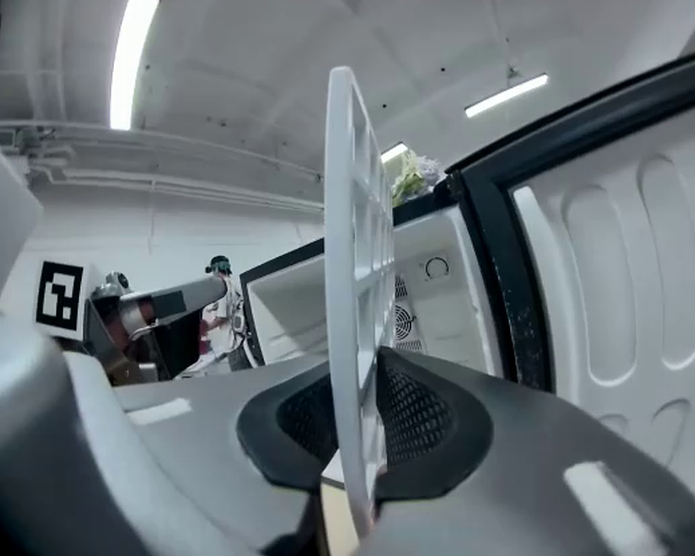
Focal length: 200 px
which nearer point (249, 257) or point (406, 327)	Point (406, 327).
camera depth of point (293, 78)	198cm.
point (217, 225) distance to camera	298cm.
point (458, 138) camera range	312cm.
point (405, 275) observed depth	43cm.
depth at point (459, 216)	18cm.
